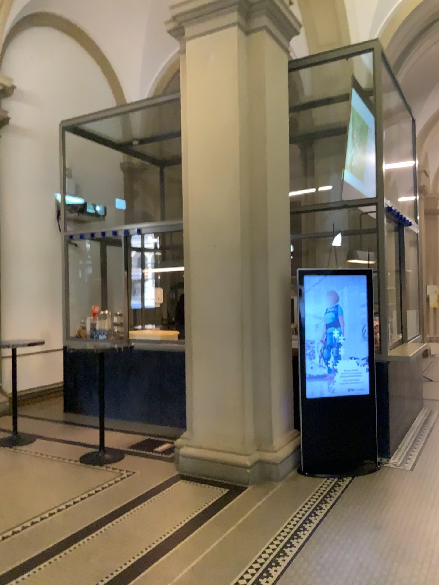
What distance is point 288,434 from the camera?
15.2ft

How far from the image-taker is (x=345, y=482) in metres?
4.11

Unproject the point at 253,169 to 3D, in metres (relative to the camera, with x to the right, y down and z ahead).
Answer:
(0.31, -1.04, 4.35)

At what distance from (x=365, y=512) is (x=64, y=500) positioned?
2.28m

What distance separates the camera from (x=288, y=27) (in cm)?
458

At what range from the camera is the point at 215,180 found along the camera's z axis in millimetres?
4398

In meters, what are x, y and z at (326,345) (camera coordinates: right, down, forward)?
(1.00, 0.54, 4.50)

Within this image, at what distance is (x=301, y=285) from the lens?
14.7ft

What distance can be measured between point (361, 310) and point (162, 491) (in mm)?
2374

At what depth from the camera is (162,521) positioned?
3.46 m

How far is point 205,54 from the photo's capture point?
175 inches

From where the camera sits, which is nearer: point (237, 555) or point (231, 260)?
point (237, 555)

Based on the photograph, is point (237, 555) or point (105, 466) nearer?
point (237, 555)

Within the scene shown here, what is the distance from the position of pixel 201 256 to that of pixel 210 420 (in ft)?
4.88

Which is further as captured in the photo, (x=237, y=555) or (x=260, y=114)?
(x=260, y=114)

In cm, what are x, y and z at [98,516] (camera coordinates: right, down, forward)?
(-87, 166, 353)

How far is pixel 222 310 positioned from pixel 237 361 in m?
0.47

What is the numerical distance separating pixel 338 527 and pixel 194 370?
1.80m

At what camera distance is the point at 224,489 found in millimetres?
4000

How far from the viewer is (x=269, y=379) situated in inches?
172

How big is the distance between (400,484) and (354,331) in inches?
52.8
